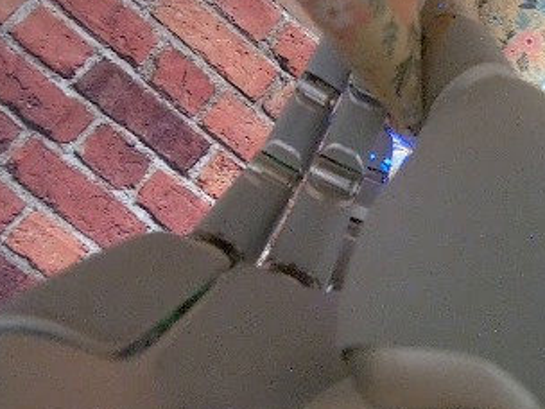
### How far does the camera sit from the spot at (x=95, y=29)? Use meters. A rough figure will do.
Approximately 0.64 m.

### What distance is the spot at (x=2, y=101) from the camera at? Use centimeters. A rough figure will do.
Depth: 65 cm.

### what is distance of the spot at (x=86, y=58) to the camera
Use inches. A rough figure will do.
Looks like 25 in.

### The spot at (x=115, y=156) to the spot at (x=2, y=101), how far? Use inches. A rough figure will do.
It comes to 6 in.

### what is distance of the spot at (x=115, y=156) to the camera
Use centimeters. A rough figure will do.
About 64 cm.

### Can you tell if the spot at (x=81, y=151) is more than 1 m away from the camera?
nope

